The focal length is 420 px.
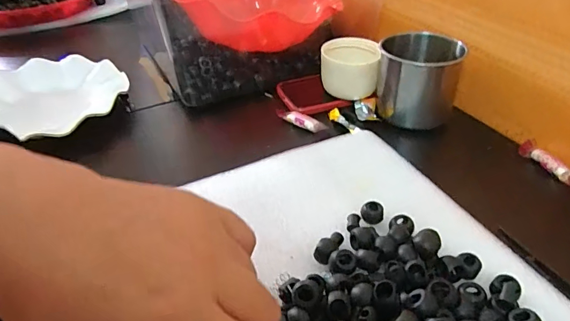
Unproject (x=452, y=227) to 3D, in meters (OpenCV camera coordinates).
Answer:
(0.124, 0.050, 0.311)

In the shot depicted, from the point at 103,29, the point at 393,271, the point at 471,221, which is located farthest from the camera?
the point at 103,29

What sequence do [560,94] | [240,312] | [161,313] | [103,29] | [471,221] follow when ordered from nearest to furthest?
1. [161,313]
2. [240,312]
3. [471,221]
4. [560,94]
5. [103,29]

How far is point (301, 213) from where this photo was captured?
0.334 m

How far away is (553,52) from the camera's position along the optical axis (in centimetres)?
36.9

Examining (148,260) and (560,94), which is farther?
(560,94)

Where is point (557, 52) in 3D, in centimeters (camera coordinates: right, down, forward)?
(23.9, -9.5, 36.6)

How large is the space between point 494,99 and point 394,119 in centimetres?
10.3

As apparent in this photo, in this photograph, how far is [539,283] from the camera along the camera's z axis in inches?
10.89

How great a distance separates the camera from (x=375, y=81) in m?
0.450

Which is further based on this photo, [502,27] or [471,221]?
[502,27]

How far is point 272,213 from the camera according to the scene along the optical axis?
33.5 centimetres

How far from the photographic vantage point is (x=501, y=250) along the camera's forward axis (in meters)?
0.296

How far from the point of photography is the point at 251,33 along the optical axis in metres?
0.541

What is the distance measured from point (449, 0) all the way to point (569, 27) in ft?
0.425

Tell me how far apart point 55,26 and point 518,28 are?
0.665m

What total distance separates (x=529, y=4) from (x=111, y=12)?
0.631 meters

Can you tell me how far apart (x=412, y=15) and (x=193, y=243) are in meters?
0.433

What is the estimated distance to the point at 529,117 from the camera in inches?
15.91

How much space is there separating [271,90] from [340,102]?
0.282 feet

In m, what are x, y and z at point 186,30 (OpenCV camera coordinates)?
(-0.134, -0.178, 0.579)

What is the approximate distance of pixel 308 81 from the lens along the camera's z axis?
511 millimetres

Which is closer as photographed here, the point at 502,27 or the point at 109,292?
the point at 109,292
